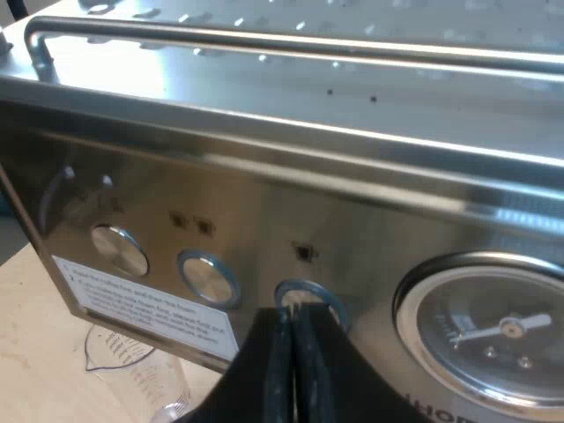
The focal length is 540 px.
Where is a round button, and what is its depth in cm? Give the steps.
Pixel: (112, 241)
Endpoints: (94, 227), (147, 269)
Span in pixels = √((147 - 94)² + (269 - 227)²) = 68 px
Actual span ≈ 1.9 cm
Distance from the camera = focal length × actual span / span in pixels = 540 × 1.9 / 68 = 15.1 cm
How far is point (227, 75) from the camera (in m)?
0.123
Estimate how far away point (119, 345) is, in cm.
34.4
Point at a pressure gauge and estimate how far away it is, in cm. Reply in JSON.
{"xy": [480, 322], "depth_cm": 11.0}
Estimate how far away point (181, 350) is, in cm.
17.8
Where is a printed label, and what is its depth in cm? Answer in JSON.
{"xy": [200, 326], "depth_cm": 16.2}
